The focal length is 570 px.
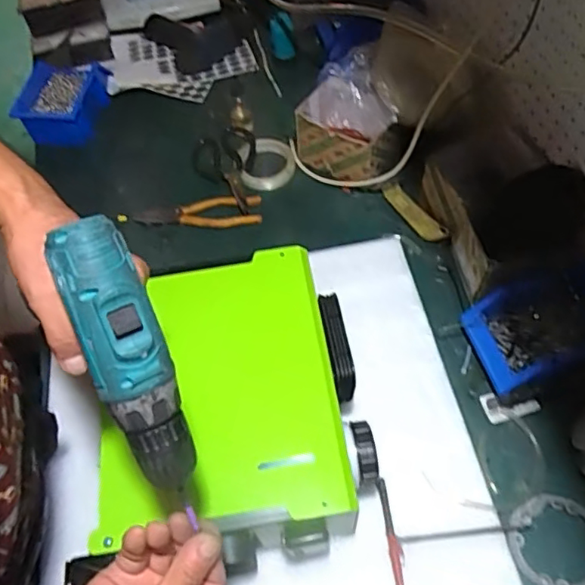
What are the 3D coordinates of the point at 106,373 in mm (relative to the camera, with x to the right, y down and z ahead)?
(-116, 51, 353)

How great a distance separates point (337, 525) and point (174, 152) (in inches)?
25.34

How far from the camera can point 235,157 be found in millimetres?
927

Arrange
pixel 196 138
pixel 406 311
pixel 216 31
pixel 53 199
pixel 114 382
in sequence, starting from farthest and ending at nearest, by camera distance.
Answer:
pixel 216 31, pixel 196 138, pixel 406 311, pixel 53 199, pixel 114 382

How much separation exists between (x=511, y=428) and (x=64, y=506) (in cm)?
53.8

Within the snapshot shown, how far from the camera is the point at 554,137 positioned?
2.504ft

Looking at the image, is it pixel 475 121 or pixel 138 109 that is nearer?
pixel 475 121

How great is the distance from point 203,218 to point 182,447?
0.541 metres

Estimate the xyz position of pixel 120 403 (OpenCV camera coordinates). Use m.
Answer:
(-0.108, 0.070, 0.357)

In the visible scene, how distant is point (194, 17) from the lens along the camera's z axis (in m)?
1.086

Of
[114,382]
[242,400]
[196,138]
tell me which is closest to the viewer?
[114,382]

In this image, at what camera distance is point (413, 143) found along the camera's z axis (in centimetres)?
82.3

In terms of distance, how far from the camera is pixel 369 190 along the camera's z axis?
88.8 centimetres

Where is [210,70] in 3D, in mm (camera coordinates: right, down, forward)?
(-152, -412, 1051)

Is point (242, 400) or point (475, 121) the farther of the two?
point (475, 121)

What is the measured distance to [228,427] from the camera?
0.547m

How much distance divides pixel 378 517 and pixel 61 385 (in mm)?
416

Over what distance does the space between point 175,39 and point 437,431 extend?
85.3 cm

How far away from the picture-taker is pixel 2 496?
15.62 inches

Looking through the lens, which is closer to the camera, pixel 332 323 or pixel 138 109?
pixel 332 323

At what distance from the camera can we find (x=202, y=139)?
946 mm

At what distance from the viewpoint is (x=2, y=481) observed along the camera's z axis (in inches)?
15.56

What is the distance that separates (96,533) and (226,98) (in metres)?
0.758
